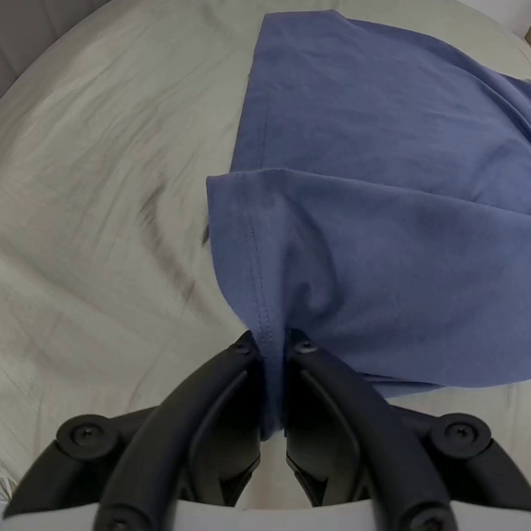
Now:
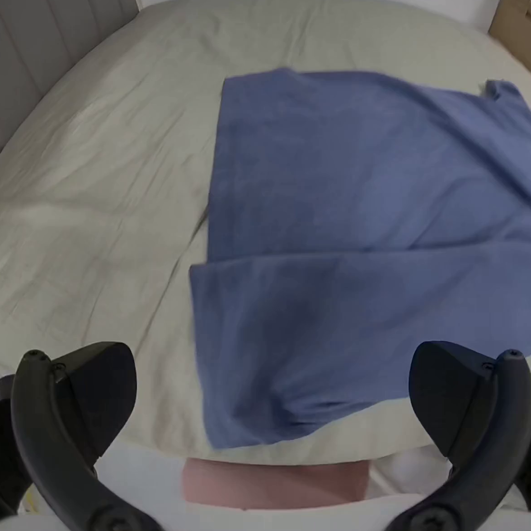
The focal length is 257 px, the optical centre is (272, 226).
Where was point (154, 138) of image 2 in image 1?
[111, 152]
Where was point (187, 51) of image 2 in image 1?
[181, 21]
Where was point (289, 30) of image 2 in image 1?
[316, 3]
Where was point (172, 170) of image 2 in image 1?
[128, 214]
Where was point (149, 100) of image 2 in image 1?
[118, 88]
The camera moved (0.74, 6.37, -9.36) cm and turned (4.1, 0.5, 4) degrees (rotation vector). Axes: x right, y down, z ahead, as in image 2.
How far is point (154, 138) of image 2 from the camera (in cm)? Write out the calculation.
In image 1: (111, 152)
Lens distortion: too large to triangulate
Estimated depth ~ 26.0 cm
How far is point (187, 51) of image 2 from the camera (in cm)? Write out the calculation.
In image 1: (181, 21)
Lens distortion: too large to triangulate
Estimated depth ~ 37.4 cm
